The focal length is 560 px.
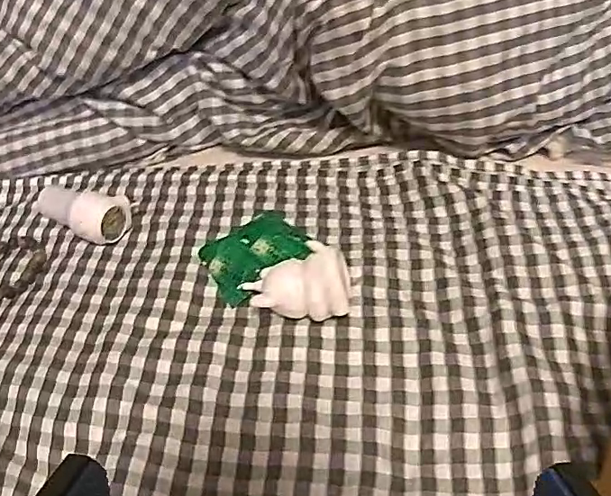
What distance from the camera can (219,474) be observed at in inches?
12.19

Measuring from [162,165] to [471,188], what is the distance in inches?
12.64

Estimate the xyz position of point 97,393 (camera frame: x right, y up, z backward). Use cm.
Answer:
(-14.3, -9.7, -35.2)

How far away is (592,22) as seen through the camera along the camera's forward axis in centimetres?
46.5

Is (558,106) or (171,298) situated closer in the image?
(171,298)

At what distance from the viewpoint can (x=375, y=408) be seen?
0.341 m

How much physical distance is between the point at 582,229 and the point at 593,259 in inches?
1.59

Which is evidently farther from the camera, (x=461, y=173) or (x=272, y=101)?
(x=272, y=101)

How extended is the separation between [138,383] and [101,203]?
0.590 ft

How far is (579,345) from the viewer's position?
35.4 cm

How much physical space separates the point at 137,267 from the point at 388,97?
0.862 ft

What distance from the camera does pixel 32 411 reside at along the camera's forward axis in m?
0.342

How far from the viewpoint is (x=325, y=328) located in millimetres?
391

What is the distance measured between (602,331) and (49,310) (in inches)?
16.91

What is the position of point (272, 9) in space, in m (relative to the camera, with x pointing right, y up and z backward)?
(-0.031, 0.222, -0.483)

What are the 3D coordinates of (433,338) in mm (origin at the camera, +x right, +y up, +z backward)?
(89, -62, -375)

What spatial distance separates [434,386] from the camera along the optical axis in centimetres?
34.7

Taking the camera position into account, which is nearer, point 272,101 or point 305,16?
point 305,16

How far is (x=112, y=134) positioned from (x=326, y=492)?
0.423m

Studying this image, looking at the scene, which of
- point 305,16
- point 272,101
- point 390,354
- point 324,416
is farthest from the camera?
point 272,101

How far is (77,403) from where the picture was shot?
347 mm

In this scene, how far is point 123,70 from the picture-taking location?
515mm

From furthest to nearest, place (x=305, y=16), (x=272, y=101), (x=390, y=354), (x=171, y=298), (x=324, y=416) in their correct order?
(x=272, y=101) → (x=305, y=16) → (x=171, y=298) → (x=390, y=354) → (x=324, y=416)
